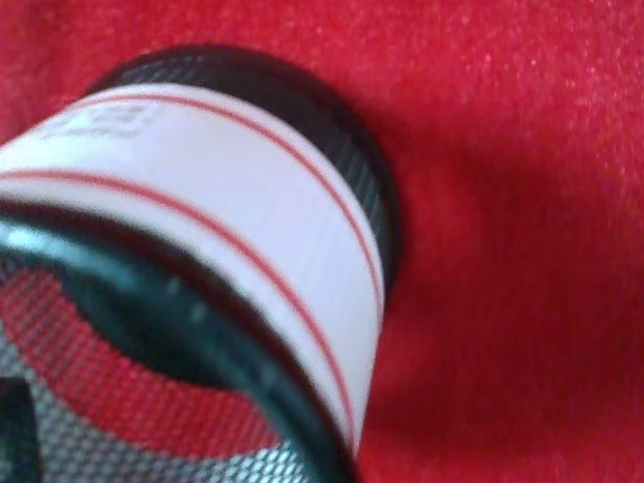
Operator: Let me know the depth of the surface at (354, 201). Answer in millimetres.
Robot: About 153 mm from the camera.
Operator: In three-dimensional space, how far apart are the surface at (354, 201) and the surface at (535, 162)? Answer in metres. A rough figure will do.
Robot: I get 0.05 m.
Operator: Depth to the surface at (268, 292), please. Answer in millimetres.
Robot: About 105 mm from the camera.
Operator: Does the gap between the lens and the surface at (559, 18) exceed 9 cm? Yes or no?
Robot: yes
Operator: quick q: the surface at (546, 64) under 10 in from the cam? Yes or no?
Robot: yes
